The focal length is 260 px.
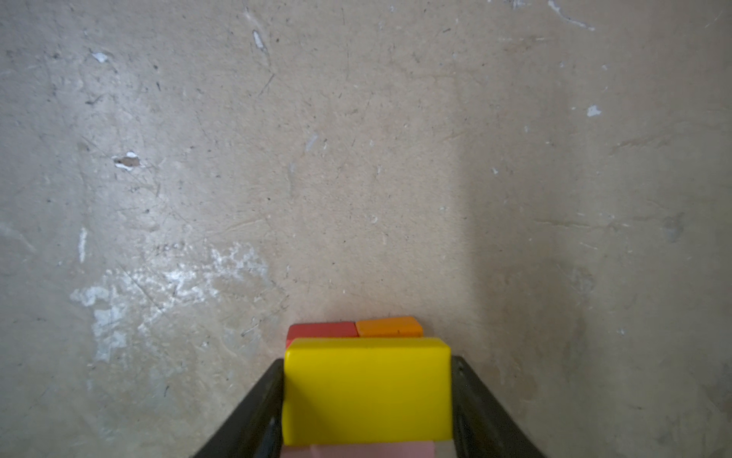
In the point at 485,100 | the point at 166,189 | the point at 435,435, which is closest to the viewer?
the point at 435,435

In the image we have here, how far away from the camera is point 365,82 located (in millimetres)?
118

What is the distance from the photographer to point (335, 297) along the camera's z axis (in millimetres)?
121

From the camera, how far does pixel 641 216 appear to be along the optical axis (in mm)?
149

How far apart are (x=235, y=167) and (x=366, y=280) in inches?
2.96

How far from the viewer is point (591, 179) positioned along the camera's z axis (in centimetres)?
14.2

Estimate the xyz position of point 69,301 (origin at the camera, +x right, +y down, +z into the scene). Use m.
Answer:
(-0.119, 0.028, 0.103)

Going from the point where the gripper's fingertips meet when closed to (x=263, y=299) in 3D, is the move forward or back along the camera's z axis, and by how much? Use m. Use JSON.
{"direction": "forward", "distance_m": 0.021}

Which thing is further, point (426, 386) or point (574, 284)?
point (574, 284)

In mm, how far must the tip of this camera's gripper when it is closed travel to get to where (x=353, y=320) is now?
30

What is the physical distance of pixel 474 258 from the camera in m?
0.132

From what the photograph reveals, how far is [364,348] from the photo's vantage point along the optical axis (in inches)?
3.43

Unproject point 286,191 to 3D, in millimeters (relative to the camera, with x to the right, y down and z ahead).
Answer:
(-35, -15, 115)

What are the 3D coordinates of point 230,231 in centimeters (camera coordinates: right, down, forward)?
(-5.8, 0.2, 11.2)

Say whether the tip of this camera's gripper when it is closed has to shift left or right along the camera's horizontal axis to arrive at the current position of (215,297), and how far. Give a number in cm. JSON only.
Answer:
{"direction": "left", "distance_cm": 6.4}

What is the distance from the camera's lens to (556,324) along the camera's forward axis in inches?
5.64

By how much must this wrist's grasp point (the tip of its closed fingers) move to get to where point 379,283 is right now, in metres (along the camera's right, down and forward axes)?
(0.008, -0.025, 0.030)

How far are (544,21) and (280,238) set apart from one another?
16.7 centimetres

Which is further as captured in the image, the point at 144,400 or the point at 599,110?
the point at 599,110

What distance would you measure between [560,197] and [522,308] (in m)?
0.060

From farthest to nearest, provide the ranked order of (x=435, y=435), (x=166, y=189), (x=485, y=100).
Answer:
(x=485, y=100) > (x=166, y=189) > (x=435, y=435)

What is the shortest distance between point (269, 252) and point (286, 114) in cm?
5.7

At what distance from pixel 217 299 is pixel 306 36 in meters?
0.114

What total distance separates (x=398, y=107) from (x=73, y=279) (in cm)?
15.2

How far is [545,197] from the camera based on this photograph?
137 millimetres

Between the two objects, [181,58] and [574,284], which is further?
[574,284]

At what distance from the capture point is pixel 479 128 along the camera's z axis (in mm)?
129
